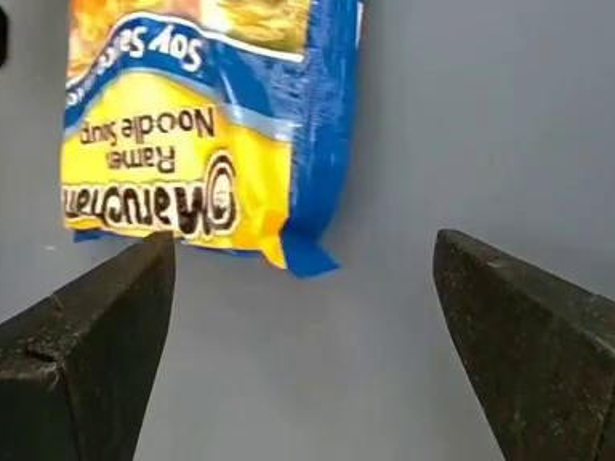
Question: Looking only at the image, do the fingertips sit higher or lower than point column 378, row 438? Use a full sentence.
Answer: In the image, the fingertips appear higher than point column 378, row 438.

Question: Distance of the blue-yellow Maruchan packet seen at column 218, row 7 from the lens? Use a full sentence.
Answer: The distance between the lens and the blue-yellow Maruchan packet is 14cm.

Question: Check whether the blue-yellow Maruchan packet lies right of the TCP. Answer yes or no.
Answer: No.

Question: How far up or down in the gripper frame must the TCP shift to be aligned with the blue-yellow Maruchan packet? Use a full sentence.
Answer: In the tool frame, the blue-yellow Maruchan packet's up/down displacement from the approach line is 5cm up.

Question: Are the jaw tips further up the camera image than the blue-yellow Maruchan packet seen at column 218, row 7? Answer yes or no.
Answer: No.

